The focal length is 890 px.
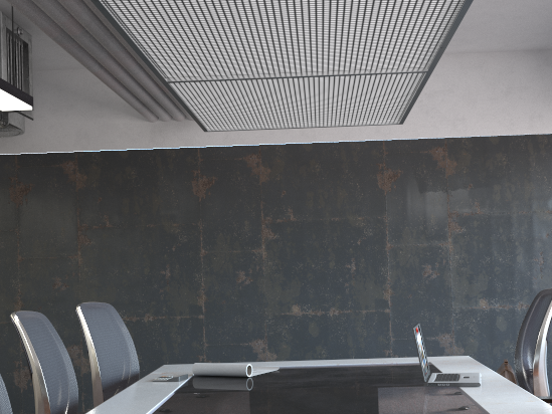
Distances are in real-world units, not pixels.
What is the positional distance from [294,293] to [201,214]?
1.18 metres

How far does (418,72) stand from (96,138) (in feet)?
16.2

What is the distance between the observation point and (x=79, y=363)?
865 cm

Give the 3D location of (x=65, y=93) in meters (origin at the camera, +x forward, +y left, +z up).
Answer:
(8.84, 2.06, 1.11)

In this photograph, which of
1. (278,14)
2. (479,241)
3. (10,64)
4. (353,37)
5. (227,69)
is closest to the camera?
(278,14)

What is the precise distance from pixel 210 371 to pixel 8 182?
467cm

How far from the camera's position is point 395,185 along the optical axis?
861 centimetres

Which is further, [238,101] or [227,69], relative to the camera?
[238,101]

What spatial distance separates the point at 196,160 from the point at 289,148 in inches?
35.8

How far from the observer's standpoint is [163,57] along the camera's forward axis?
13.5 feet

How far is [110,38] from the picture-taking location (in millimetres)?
5691

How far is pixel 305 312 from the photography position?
28.1 ft

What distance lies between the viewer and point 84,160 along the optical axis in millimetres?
8776

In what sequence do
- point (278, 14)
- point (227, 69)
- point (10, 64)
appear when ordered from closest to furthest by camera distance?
point (278, 14), point (227, 69), point (10, 64)

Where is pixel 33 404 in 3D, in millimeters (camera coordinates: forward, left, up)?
(8645, 2356, -1922)

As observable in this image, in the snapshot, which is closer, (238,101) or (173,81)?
(173,81)

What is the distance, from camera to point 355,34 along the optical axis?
382cm

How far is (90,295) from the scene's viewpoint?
28.5 feet

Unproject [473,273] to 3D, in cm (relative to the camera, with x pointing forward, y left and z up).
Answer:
(851, -189, -64)

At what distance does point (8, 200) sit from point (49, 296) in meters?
1.03

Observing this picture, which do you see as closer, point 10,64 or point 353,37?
point 353,37

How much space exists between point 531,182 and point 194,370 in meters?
4.77

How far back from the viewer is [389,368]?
4986 millimetres
